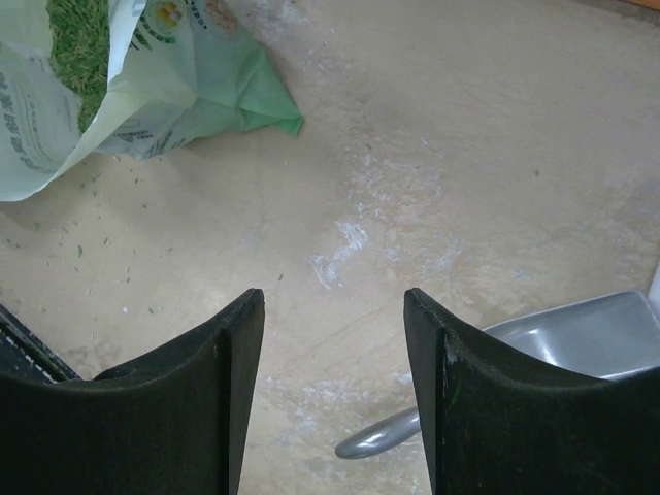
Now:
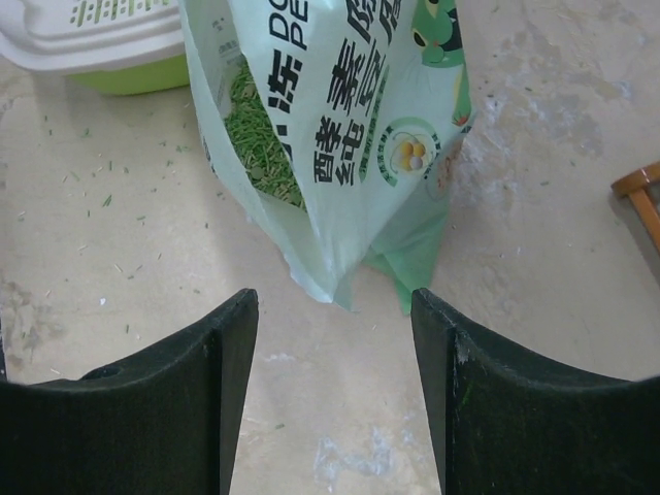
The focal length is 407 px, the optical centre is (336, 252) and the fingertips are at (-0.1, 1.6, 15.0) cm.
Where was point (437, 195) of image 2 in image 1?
[231, 36]
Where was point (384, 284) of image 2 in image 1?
[267, 133]
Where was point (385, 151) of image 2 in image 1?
[149, 26]
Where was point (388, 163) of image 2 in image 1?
[158, 31]
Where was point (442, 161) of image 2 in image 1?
[205, 7]
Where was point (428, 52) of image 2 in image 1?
out of view
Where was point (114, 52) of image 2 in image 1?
out of view
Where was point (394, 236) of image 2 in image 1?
[225, 84]
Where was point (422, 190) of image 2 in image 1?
[211, 37]
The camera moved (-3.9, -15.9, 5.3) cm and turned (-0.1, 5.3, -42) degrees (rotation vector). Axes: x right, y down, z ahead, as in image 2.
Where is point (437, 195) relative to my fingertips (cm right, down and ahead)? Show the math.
Match in image 1: (231, 36)
Lens distortion: small
Without the rotation = (231, 36) rotated by (0.1, -5.3, 42) degrees = (369, 5)
Parallax in y = 5 - 195 = -190 px
Pixels from centre = 5 - 252 = -247 px
Depth = (focal length · move down - pixels from centre · move ahead) / parallax = (407 · (-15.9) - (-247) · 5.3) / (-190) = (-6471.3 - (-1309.1)) / (-190) = -5162.2 / (-190) = 27.2 cm
Right of the camera = (x - centre x) · depth / focal length = (437 - 336) · 27.2 / 407 = 6.7 cm
Down from the camera = (y - centre y) · depth / focal length = (195 - 252) · 27.2 / 407 = -3.8 cm
From the fingertips = (right, down, depth) - fingertips = (6.7, -3.8, 27.2) - (-0.1, 1.6, 15.0) = (6.8, -5.4, 12.2) cm
Is that point where the fingertips would close? no
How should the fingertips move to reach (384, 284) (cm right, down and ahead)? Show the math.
Match in image 1: (267, 133)
Lens distortion: small
Without the rotation = (267, 133) rotated by (0.1, -5.3, 42) degrees = (330, 102)
Parallax in y = 102 - 284 = -182 px
Pixels from centre = 102 - 252 = -150 px
Depth = (focal length · move down - pixels from centre · move ahead) / parallax = (407 · (-15.9) - (-150) · 5.3) / (-182) = (-6471.3 - (-795)) / (-182) = -5676.3 / (-182) = 31.2 cm
Right of the camera = (x - centre x) · depth / focal length = (384 - 336) · 31.2 / 407 = 3.7 cm
Down from the camera = (y - centre y) · depth / focal length = (284 - 252) · 31.2 / 407 = 2.5 cm
From the fingertips = (right, down, depth) - fingertips = (3.7, 2.5, 31.2) - (-0.1, 1.6, 15.0) = (3.8, 0.9, 16.2) cm
Is that point where the fingertips would close? no
